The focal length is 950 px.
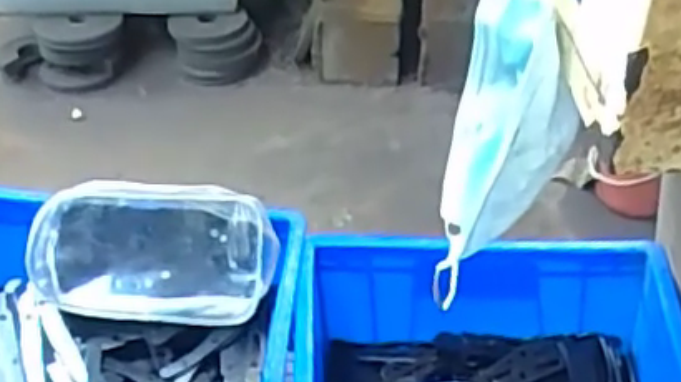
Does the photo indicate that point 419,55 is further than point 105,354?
Yes

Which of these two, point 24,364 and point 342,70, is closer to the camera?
point 24,364

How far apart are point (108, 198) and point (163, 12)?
1493mm

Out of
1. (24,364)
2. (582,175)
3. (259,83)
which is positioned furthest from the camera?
(259,83)

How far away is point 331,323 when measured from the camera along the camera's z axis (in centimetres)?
85.5

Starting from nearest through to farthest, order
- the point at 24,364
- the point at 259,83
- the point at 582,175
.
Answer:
the point at 24,364, the point at 582,175, the point at 259,83

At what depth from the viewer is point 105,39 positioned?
2.253 meters

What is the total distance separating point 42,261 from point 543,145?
0.454m

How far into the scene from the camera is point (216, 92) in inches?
88.66

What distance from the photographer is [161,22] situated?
7.355ft

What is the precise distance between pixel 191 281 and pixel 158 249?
0.039m

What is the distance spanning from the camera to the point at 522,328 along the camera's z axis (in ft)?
2.744

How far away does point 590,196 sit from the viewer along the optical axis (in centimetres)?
204.8

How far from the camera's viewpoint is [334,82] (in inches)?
90.64

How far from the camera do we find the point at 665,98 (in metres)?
0.421

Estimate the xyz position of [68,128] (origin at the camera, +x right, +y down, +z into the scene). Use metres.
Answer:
(-0.649, -0.149, 2.263)

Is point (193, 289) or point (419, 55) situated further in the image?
point (419, 55)

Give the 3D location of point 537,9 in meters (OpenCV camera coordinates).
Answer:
(0.109, -0.101, 0.526)

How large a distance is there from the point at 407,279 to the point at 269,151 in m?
1.379

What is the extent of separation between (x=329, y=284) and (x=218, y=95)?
4.869 feet

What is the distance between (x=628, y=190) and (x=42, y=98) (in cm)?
136.7

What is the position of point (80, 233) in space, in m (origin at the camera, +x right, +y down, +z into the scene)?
(-0.217, 0.035, 0.794)

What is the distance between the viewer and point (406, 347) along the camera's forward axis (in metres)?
0.856
